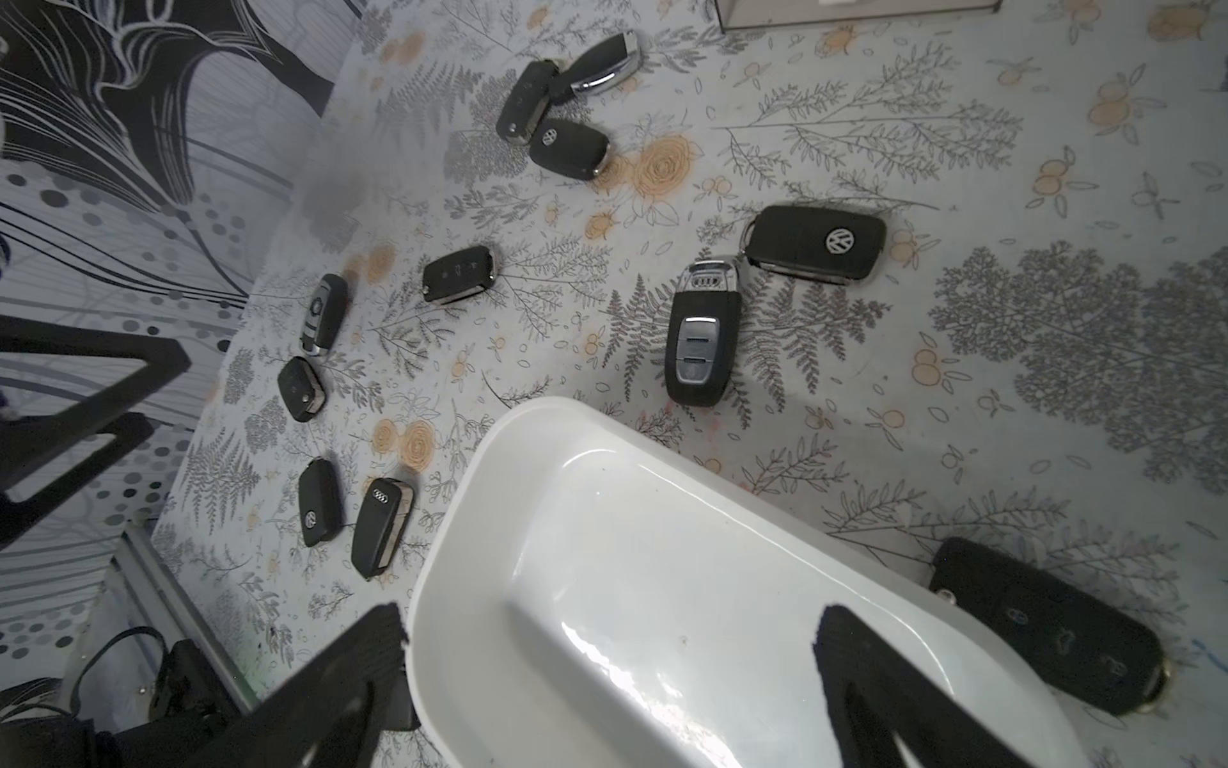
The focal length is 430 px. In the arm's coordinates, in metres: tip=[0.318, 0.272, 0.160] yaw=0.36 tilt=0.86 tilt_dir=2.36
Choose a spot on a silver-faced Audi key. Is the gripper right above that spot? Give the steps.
Silver-faced Audi key: pixel (700, 346)
Spot straight below the gripper: (730, 573)
Error right in the image ~ -0.005 m
Error up in the image ~ 0.110 m
Image right, in the arm's axes = (cos(yaw), sin(yaw)) = (cos(0.36), sin(0.36)) = (0.936, 0.352)
Image up, in the arm's axes = (-sin(yaw), cos(yaw)) = (-0.352, 0.936)
Move = error right * image right + error up * image up = -0.005 * (0.936, 0.352) + 0.110 * (-0.352, 0.936) = (-0.043, 0.101) m
Target = tip + move = (0.318, 0.272) + (-0.043, 0.101) = (0.275, 0.373) m
Length of the move = sqrt((-0.043)**2 + 0.101**2) = 0.110 m
Lined up (within 0.02 m)? 0.110 >= 0.02, so no
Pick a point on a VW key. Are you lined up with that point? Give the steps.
VW key: pixel (816, 242)
Spot straight below the gripper: (730, 573)
Error right in the image ~ 0.058 m
Error up in the image ~ 0.151 m
Image right, in the arm's axes = (cos(yaw), sin(yaw)) = (cos(0.36), sin(0.36)) = (0.936, 0.352)
Image up, in the arm's axes = (-sin(yaw), cos(yaw)) = (-0.352, 0.936)
Move = error right * image right + error up * image up = 0.058 * (0.936, 0.352) + 0.151 * (-0.352, 0.936) = (0.001, 0.162) m
Target = tip + move = (0.318, 0.272) + (0.001, 0.162) = (0.319, 0.434) m
Length of the move = sqrt(0.001**2 + 0.162**2) = 0.162 m
Lined up (within 0.02 m)? 0.162 >= 0.02, so no
